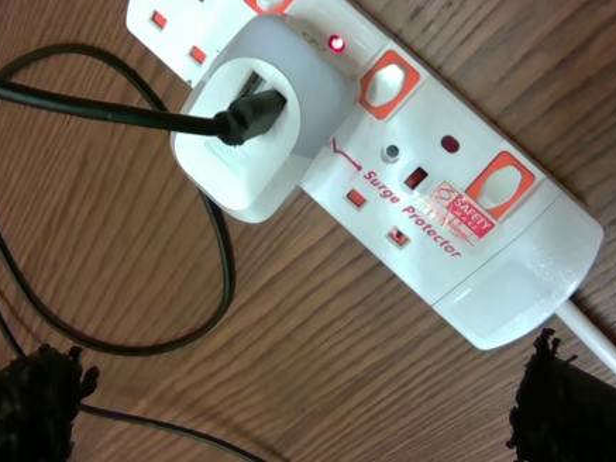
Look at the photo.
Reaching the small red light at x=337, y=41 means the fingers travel 1.2 cm to the right, 5.7 cm up and 10.2 cm forward.
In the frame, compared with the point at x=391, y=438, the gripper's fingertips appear higher.
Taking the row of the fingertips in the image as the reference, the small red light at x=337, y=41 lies above it.
